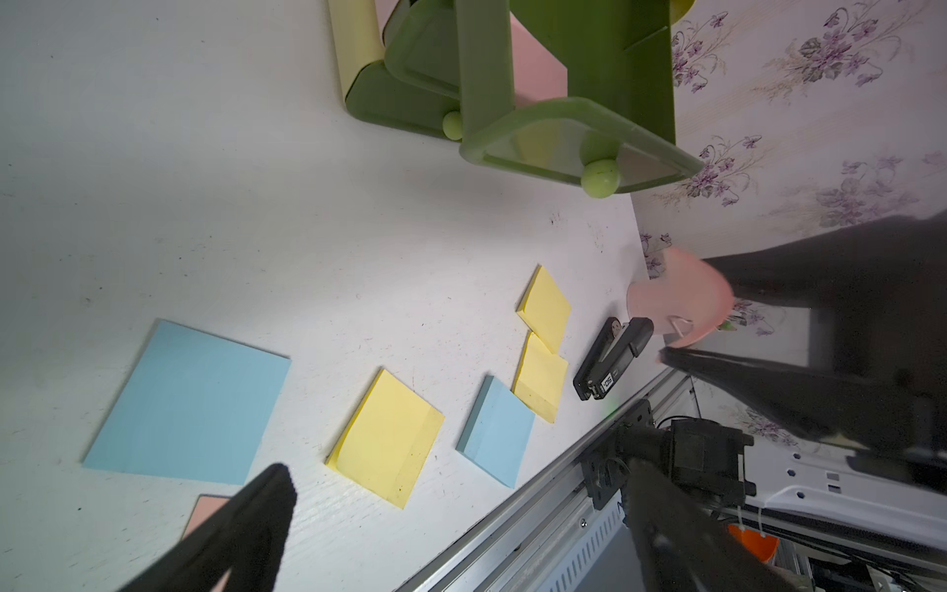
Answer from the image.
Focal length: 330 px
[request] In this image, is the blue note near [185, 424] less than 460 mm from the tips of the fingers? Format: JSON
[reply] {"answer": true}
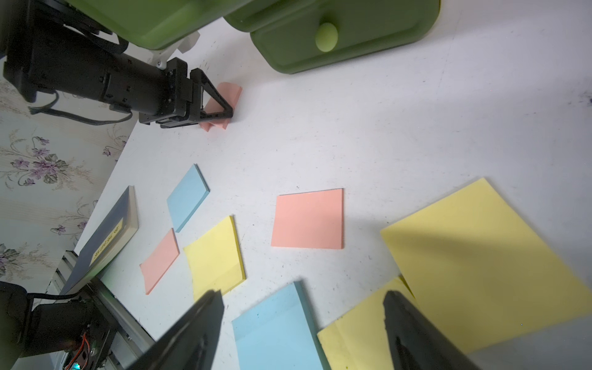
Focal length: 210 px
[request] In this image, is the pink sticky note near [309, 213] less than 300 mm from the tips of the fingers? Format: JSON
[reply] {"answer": true}
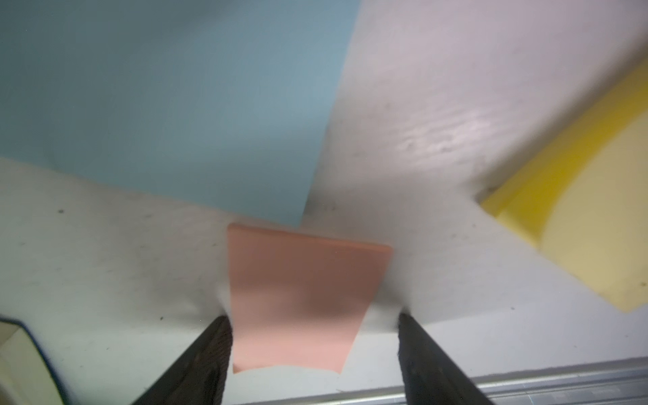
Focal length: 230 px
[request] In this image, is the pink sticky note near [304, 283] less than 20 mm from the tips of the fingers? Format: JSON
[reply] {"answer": false}
